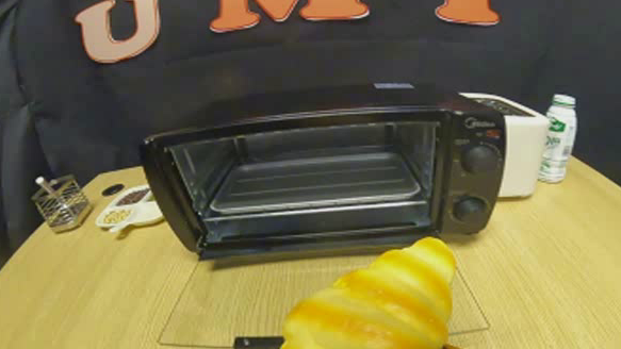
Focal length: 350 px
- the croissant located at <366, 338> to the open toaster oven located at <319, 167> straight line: 40.7 centimetres
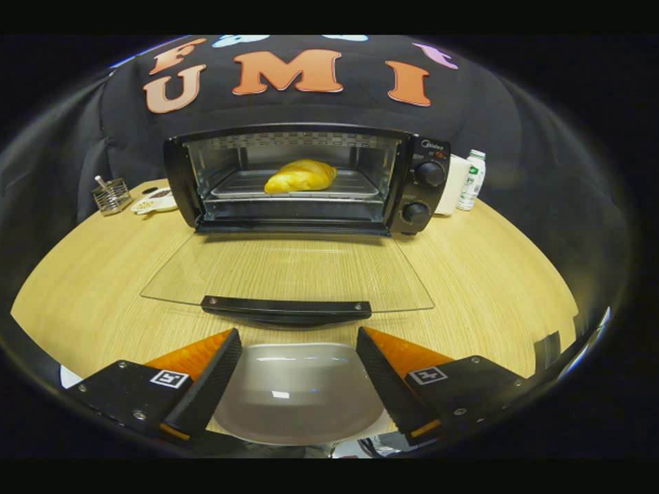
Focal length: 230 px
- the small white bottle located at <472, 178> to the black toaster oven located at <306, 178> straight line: 45.2 centimetres
